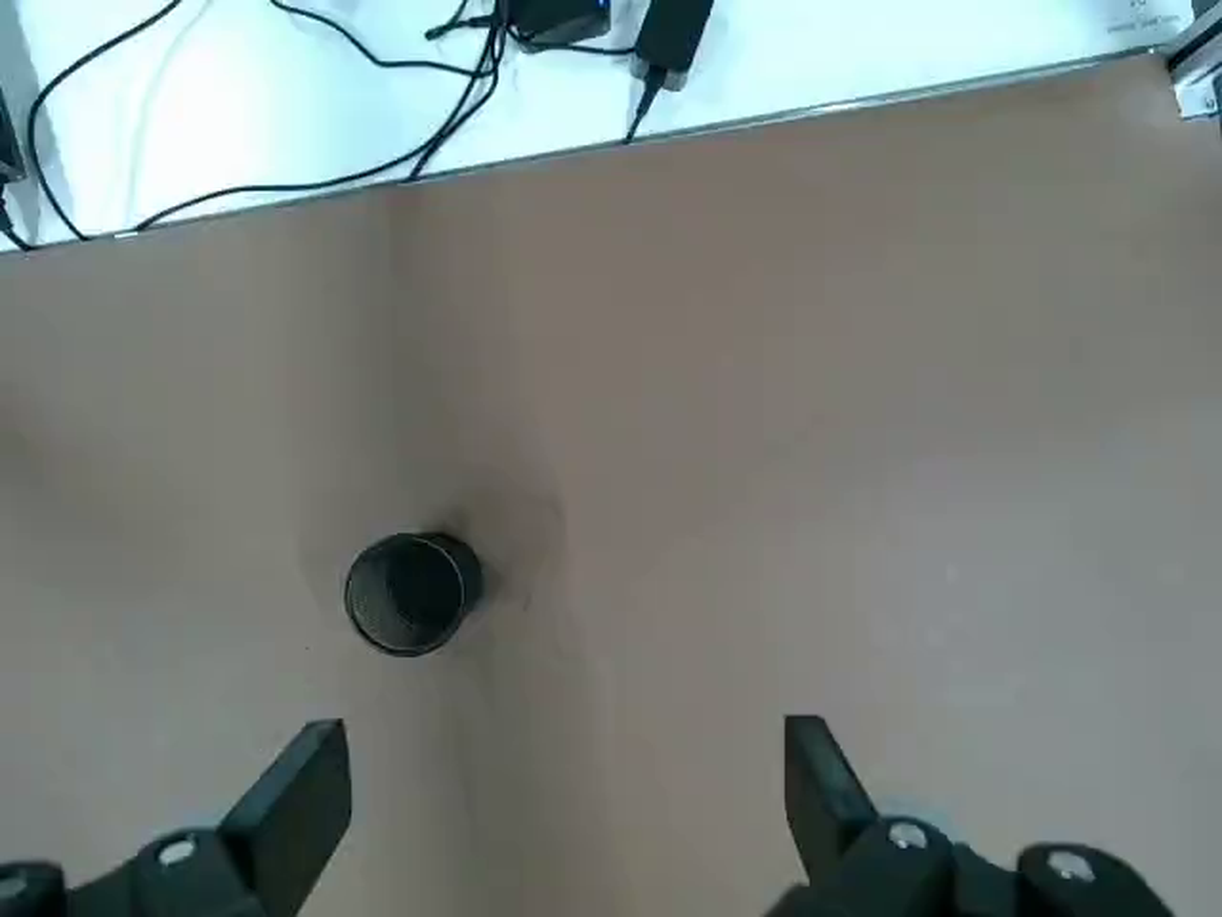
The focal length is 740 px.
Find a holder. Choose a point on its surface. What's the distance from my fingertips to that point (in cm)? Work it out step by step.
Where the fingertips would meet: at (572, 721), depth ≈ 15.6 cm
Holder: at (411, 595), depth ≈ 61.0 cm
Forward = object depth − fingertip depth = 61.0 − 15.6 = 45.4 cm
Right of the fingertips ≈ -15.8 cm
Down from the fingertips ≈ 5.5 cm
Distance = √(forward² + right² + down²) = √(45.4² + (-15.8)² + 5.5²) = 48.4 cm
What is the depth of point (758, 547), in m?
0.638
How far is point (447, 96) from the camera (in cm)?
65.9
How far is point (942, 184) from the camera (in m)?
0.652
